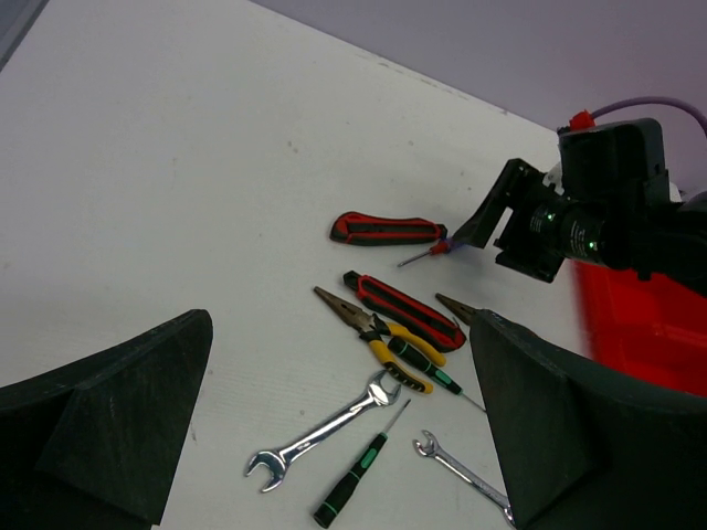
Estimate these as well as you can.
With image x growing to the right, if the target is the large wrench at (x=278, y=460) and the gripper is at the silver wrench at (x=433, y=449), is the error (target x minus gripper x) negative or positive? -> negative
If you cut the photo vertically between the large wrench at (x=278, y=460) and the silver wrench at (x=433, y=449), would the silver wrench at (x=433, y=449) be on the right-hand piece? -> yes
